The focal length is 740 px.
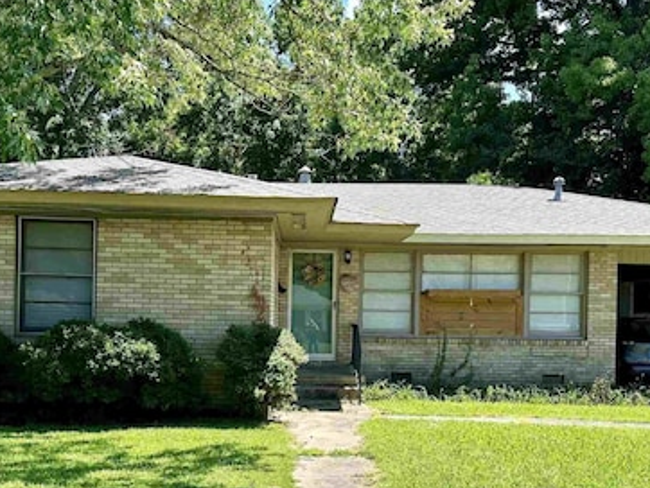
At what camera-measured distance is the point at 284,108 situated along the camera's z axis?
43.4ft

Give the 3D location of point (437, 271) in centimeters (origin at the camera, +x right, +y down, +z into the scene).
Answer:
(210, 54, 1399)

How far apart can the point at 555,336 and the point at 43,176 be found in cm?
926

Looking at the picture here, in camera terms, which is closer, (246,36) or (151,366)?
(151,366)

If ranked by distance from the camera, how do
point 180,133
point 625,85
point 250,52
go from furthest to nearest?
point 180,133, point 625,85, point 250,52

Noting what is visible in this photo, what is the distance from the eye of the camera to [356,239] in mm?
13430

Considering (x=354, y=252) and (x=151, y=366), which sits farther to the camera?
(x=354, y=252)

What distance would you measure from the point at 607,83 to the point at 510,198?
6.63 metres

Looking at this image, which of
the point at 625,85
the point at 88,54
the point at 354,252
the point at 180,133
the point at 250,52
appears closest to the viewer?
the point at 88,54

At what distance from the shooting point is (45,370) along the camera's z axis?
869 centimetres

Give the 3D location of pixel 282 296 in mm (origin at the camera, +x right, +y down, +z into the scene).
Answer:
(-778, 984, 13577)

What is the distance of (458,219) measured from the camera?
14.1 m

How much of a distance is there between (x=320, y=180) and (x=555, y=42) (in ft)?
31.4

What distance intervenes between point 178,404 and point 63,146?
73.5 ft

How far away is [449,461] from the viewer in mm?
7349

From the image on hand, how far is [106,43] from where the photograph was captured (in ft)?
21.3

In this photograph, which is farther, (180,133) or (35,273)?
(180,133)

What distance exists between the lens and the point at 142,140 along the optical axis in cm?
2723

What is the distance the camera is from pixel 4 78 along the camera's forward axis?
5.14 m

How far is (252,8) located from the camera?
10.8 m

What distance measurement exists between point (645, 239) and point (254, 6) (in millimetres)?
7677

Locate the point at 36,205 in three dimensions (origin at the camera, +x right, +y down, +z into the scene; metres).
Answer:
(-3.84, -0.50, 9.89)

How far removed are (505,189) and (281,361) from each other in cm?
1013
